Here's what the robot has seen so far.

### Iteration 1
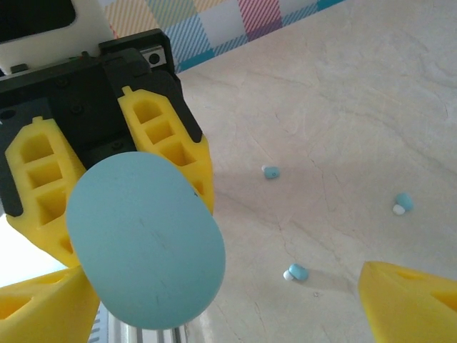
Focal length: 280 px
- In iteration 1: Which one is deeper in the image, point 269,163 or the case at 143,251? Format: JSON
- {"answer": "point 269,163"}
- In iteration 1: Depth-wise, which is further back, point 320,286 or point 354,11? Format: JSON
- {"answer": "point 354,11"}

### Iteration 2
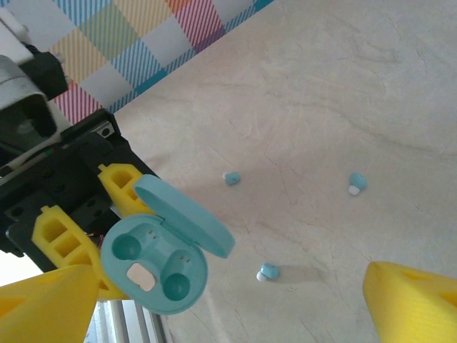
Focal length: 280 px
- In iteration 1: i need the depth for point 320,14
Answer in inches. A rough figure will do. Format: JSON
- {"answer_in": 23}

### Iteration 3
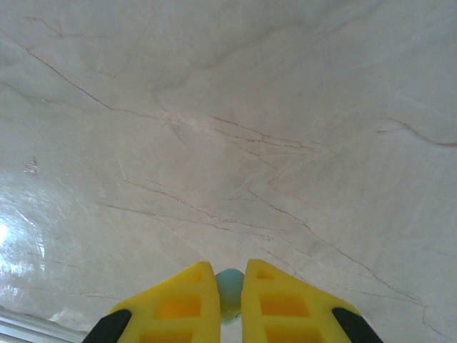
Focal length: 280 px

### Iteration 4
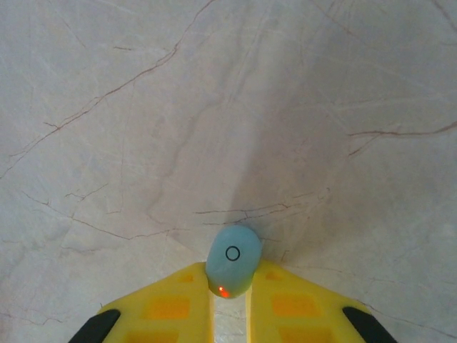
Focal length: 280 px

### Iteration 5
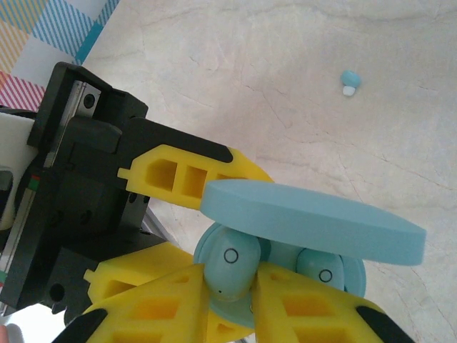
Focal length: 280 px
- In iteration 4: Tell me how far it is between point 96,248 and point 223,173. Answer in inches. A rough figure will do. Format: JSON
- {"answer_in": 3}

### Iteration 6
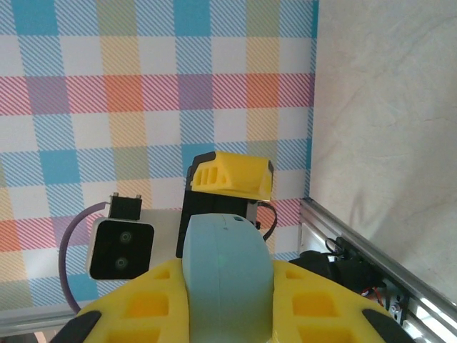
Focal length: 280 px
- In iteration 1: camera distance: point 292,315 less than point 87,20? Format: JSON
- {"answer": false}
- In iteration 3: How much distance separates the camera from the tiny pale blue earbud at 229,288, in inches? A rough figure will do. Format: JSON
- {"answer_in": 3}
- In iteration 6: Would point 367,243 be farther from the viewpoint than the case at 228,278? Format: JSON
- {"answer": true}
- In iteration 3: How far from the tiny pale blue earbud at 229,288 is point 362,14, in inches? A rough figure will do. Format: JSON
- {"answer_in": 3}
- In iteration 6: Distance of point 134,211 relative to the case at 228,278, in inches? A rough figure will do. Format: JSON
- {"answer_in": 6}
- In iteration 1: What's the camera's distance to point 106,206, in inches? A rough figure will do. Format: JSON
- {"answer_in": 3}
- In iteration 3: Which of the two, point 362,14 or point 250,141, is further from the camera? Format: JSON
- {"answer": "point 250,141"}
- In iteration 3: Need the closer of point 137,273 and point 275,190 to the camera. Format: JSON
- {"answer": "point 275,190"}
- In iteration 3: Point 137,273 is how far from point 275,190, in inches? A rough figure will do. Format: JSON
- {"answer_in": 4}
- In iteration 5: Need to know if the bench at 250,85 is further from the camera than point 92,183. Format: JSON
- {"answer": true}
